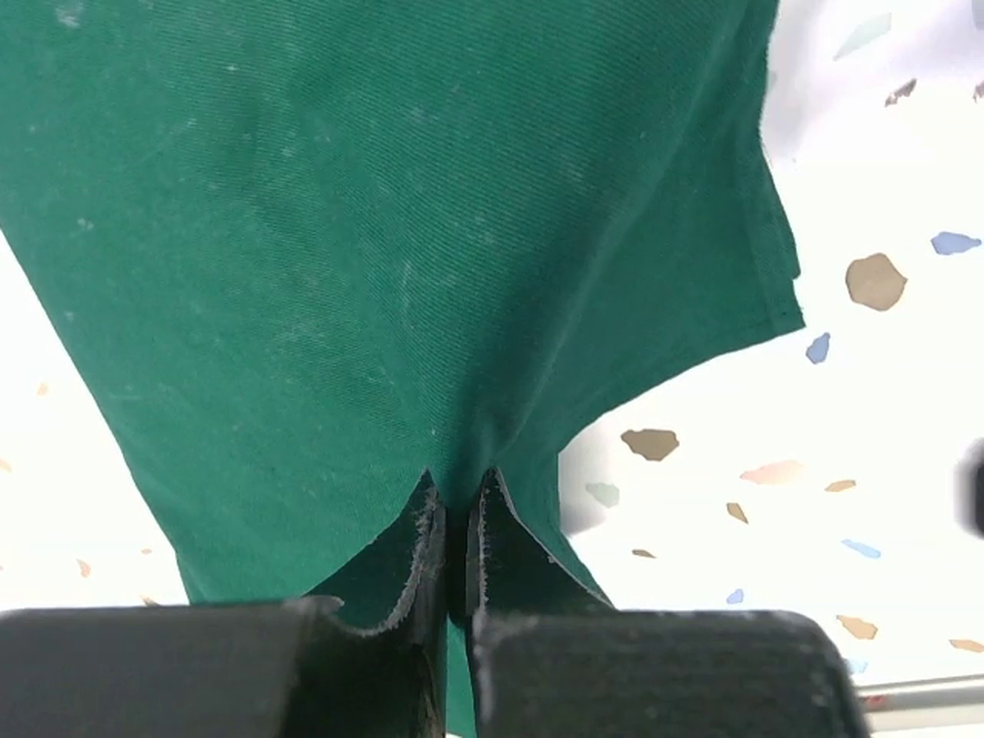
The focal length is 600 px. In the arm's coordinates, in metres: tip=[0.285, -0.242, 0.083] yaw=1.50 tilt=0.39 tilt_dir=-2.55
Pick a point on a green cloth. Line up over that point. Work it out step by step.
Green cloth: pixel (343, 246)
Going straight down, the gripper lands at: (526, 345)
Offset right in the image ≈ -0.045 m
Offset up in the image ≈ 0.043 m
Image right, in the arm's axes = (cos(yaw), sin(yaw)) = (cos(1.50), sin(1.50)) = (0.071, 0.997)
Image up, in the arm's axes = (-sin(yaw), cos(yaw)) = (-0.997, 0.071)
Move = offset right × image right + offset up × image up = -0.045 × (0.071, 0.997) + 0.043 × (-0.997, 0.071) = (-0.046, -0.042) m
New position = tip + move = (0.285, -0.242) + (-0.046, -0.042) = (0.239, -0.284) m
Distance to move = √((-0.046)² + (-0.042)²) = 0.062 m
Lined up before moving (within 0.02 m)? 0.062 ≥ 0.02, so no
